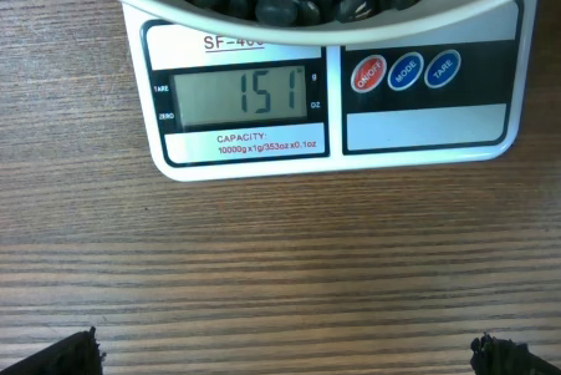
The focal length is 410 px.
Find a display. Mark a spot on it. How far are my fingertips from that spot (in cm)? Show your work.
Where the fingertips would meet: at (292, 358), depth: about 9.5 cm
Display: at (244, 95), depth: about 15.8 cm
Forward = object depth - fingertip depth = 15.8 - 9.5 = 6.3 cm
Right of the fingertips: about -2.0 cm
Down from the fingertips: about -8.1 cm
Distance = sqrt(forward^2 + right^2 + down^2) = sqrt(6.3^2 + (-2.0)^2 + (-8.1)^2) = 10.5 cm
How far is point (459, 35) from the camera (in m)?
0.152
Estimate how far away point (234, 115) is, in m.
0.161
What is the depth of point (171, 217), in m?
0.191
